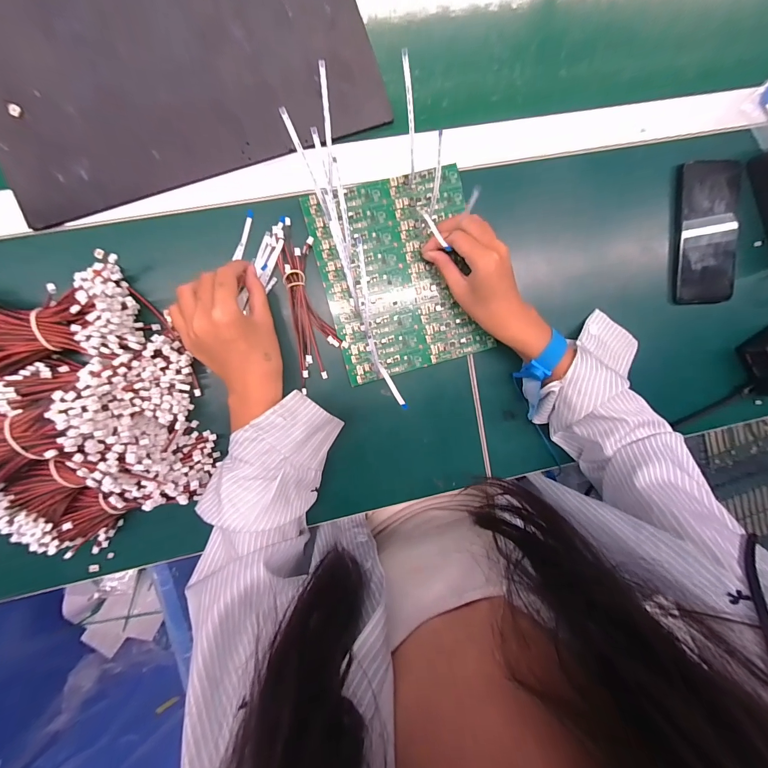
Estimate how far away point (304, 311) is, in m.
0.36
